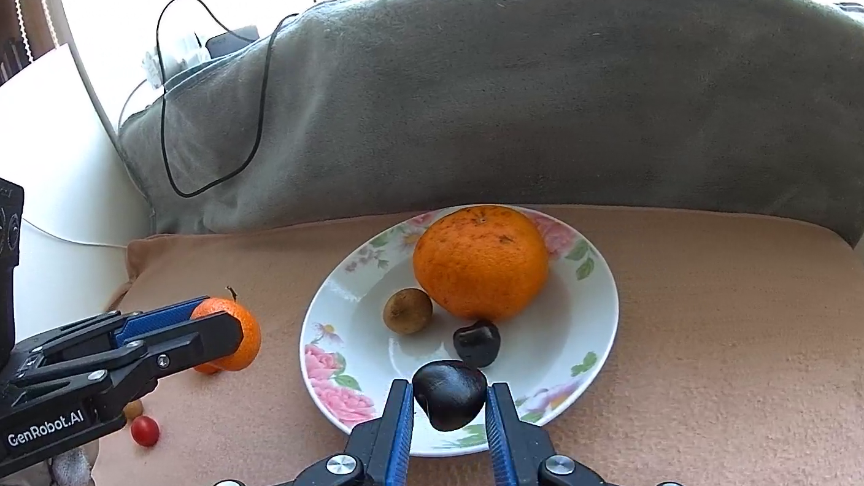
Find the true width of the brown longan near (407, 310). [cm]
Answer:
2.9
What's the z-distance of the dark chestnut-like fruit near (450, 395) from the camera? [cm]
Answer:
11.4
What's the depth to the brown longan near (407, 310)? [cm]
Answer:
21.6
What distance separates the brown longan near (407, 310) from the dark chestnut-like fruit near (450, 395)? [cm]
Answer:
10.8
